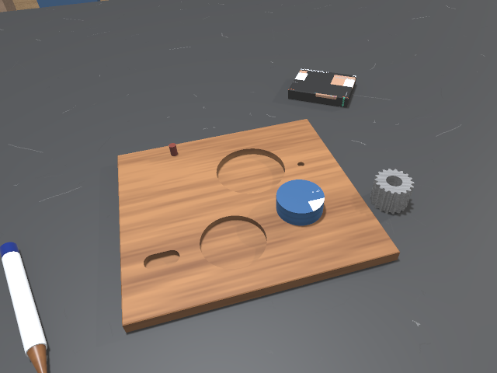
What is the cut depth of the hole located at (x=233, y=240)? Approx. 0.4 cm
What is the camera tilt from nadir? Approx. 47°
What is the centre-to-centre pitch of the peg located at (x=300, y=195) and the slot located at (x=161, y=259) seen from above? Approx. 9.5 cm
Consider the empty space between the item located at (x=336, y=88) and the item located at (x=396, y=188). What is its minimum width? Approx. 10.9 cm
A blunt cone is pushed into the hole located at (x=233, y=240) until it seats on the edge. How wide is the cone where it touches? Approx. 4.2 cm
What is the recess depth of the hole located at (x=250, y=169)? Approx. 0.6 cm
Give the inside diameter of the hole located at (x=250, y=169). Approx. 5.2 cm
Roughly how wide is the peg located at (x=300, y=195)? Approx. 3.1 cm
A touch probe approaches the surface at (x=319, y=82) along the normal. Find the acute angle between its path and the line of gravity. Approx. 0°
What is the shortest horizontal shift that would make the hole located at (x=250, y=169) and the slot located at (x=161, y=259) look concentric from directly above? Approx. 9.7 cm
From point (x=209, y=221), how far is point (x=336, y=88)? Approx. 19.5 cm
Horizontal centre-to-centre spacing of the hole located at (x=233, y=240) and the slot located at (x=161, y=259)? Approx. 4.5 cm
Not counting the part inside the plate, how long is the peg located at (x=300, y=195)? Approx. 1.2 cm
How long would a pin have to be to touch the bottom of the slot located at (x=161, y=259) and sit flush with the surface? Approx. 0.5 cm
